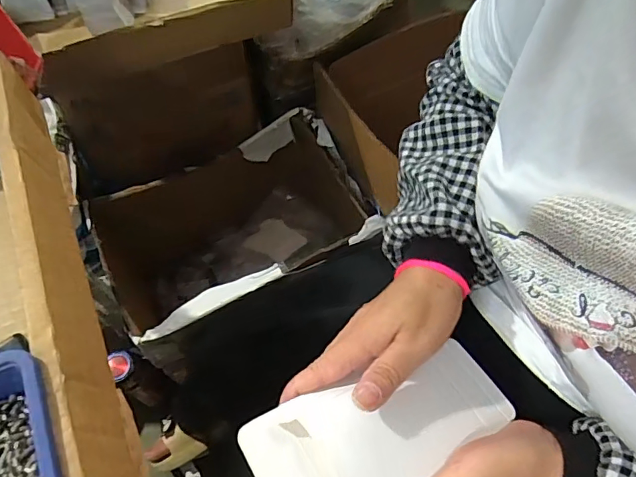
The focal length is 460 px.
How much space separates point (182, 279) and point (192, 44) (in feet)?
1.902

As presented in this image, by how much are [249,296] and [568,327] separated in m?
0.501

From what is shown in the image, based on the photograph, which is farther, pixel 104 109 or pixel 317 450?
pixel 104 109

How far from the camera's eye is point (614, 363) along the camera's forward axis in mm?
229

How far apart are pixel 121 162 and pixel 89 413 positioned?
660mm

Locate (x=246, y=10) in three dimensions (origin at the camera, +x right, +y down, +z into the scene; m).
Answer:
(-0.094, -0.298, 0.606)

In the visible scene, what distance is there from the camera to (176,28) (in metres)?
0.581

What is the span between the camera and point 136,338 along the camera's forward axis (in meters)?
0.647

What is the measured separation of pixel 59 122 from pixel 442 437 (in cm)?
70.4

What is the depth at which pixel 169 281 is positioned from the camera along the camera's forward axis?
1.040 metres

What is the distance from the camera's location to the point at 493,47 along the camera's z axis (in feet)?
1.002

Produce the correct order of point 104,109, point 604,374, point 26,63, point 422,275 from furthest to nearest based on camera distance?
point 104,109 → point 26,63 → point 422,275 → point 604,374

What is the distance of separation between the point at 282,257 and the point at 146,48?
0.495m

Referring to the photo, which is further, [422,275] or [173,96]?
[173,96]

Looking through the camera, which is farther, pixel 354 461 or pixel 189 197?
pixel 189 197

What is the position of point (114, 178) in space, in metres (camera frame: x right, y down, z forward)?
(-0.358, -0.105, 0.815)

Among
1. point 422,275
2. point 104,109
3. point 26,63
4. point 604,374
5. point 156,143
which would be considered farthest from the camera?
point 156,143

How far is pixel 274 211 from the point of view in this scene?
880 mm

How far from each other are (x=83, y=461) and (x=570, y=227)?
24.1 centimetres

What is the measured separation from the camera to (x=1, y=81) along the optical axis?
305 mm

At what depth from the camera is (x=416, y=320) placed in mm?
285

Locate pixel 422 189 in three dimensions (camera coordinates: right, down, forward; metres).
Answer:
(0.074, -0.035, 0.330)

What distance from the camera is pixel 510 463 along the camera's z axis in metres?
0.256
